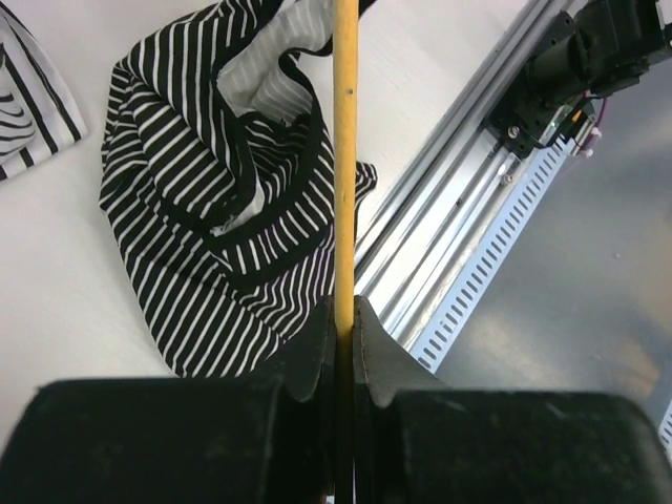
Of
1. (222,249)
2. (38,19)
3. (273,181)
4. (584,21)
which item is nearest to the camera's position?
(222,249)

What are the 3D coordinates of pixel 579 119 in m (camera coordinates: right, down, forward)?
(0.302, -0.170, 0.517)

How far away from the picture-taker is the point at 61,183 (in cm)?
32.0

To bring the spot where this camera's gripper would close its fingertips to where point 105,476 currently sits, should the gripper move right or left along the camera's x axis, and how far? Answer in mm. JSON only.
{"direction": "left", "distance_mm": 18}

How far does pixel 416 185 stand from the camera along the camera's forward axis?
1.427 feet

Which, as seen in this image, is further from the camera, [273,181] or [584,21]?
[584,21]

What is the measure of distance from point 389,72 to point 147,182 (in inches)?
10.67

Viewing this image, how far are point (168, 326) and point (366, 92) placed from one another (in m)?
0.29

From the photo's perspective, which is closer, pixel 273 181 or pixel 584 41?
pixel 273 181

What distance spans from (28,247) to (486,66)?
1.604 ft

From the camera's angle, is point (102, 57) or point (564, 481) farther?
point (102, 57)

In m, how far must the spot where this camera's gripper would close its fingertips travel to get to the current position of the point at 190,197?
0.17

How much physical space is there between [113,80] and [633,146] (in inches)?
24.56

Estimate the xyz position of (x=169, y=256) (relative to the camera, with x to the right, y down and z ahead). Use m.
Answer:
(-0.133, 0.003, 0.316)

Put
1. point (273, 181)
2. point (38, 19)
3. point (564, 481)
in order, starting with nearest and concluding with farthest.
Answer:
point (564, 481), point (273, 181), point (38, 19)

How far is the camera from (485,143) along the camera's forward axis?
1.537 ft

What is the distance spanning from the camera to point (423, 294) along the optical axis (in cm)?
43.2

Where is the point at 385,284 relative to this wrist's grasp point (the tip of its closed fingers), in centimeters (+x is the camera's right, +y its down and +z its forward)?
(4.4, 1.3, 26.9)

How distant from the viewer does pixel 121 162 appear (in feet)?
0.98

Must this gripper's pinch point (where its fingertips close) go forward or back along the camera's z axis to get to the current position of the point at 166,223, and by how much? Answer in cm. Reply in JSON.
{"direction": "forward", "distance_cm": 12.4}

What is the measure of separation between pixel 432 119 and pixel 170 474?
1.505 feet

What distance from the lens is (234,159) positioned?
0.923ft

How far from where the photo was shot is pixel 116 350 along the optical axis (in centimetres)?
33.0

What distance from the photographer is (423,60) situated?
0.44m

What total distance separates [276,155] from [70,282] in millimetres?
191

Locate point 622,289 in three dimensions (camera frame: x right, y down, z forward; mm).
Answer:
(369, 48, 534)

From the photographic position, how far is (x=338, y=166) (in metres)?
0.11
